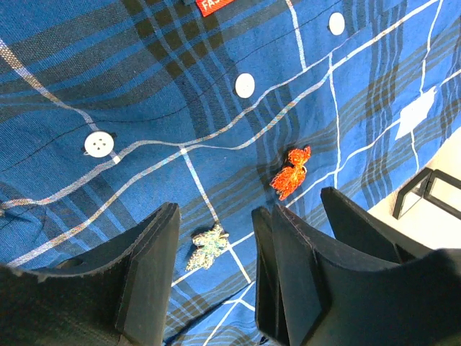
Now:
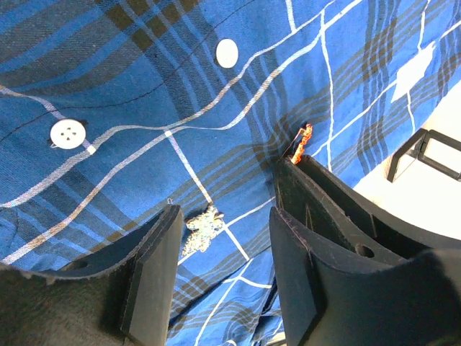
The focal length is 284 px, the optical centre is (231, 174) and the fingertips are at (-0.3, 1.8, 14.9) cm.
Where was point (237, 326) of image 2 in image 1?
out of view
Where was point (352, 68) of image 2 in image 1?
[356, 105]
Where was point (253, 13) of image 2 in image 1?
[270, 52]
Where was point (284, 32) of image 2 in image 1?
[296, 70]
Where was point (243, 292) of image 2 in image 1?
[243, 316]
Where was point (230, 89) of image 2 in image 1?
[244, 116]
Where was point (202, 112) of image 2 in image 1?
[216, 133]
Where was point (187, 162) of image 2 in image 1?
[198, 180]
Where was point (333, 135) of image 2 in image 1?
[341, 166]
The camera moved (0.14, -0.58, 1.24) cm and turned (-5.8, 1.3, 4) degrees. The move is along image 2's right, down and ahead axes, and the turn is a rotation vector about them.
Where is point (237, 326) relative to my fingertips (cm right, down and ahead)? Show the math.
Match in image 1: out of view, so can't triangulate
Depth by eye ≈ 34.3 cm
Right of the camera ≈ 0.8 cm
Down from the camera ≈ 18.5 cm
Offset = (right, down, depth) - fingertips = (0.8, 18.5, 34.3) - (-0.3, 1.8, 14.9) = (1.1, 16.7, 19.4) cm
Is that point where the fingertips would close? no
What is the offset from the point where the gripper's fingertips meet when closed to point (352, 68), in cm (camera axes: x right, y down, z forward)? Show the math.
Match in image 1: (356, 105)
Lens distortion: small
Corrected for the turn = (356, 105) rotated by (5.8, -1.3, -4) degrees = (346, 66)
Parallax in x = 346 - 352 = -6 px, too small to triangulate
Depth by eye ≈ 21.5 cm
Right of the camera ≈ 9.3 cm
Down from the camera ≈ -8.1 cm
Offset = (right, down, depth) - fingertips = (9.3, -8.1, 21.5) - (-0.3, 1.8, 14.9) = (9.6, -9.9, 6.6) cm
Is that point where the fingertips would close? no
